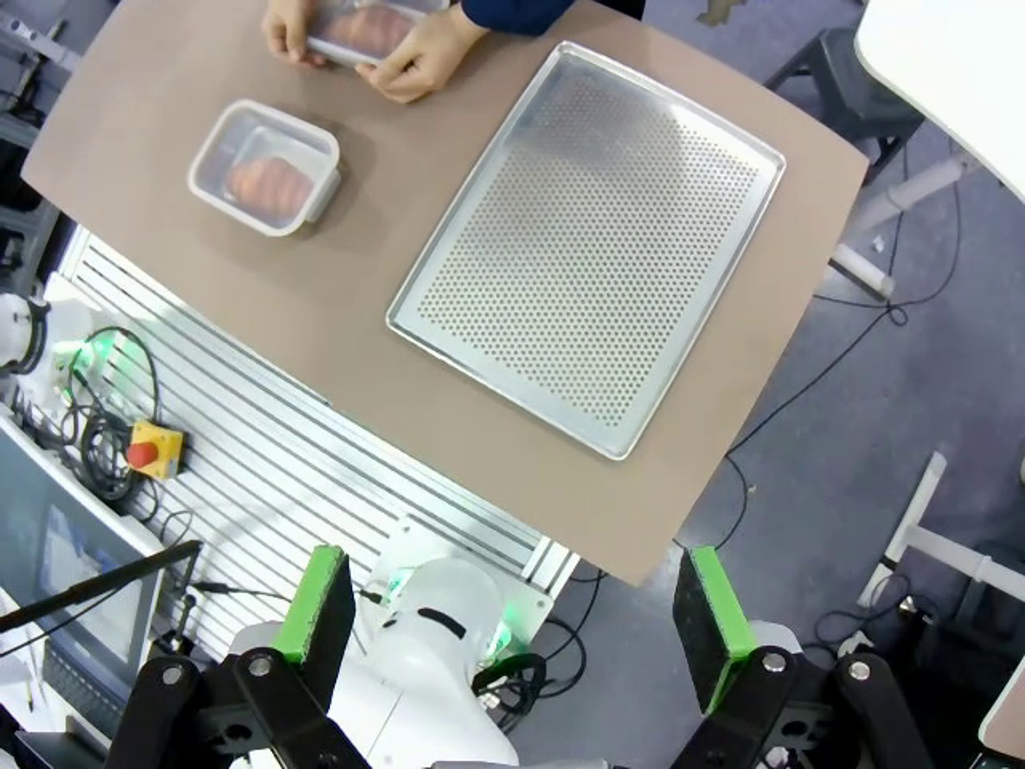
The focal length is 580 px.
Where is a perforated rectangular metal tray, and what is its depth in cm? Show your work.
Position in the image: (586, 244)
Endpoints: (469, 173), (708, 313)
Size in pixels = √((708 - 469)² + (313 - 173)²) = 277 px
True size ≈ 30.9 cm
Distance from the camera = focal length × true size / size in pixels = 580 × 30.9 / 277 = 64.7 cm
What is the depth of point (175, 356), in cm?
81.7
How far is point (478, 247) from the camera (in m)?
0.635
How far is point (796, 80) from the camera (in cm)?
138.6
